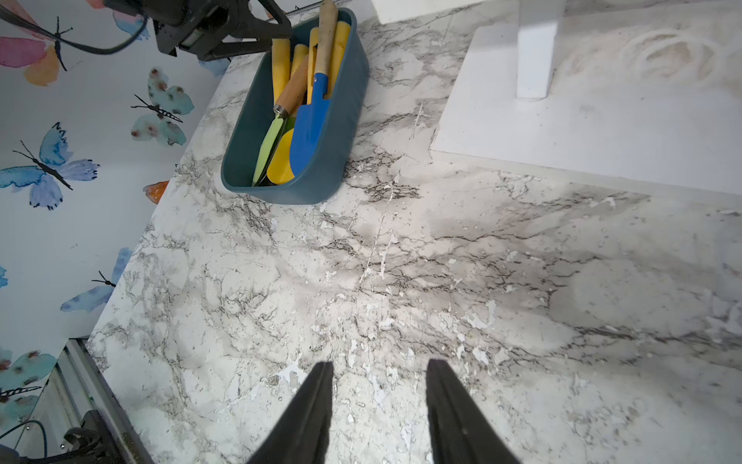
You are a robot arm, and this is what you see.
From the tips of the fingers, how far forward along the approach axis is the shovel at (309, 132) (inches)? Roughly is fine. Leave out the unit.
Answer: 10
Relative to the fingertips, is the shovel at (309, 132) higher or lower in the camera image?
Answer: higher
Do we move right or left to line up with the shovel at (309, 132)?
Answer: left
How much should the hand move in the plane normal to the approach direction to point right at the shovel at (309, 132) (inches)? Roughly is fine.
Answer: 3 left, 2 up
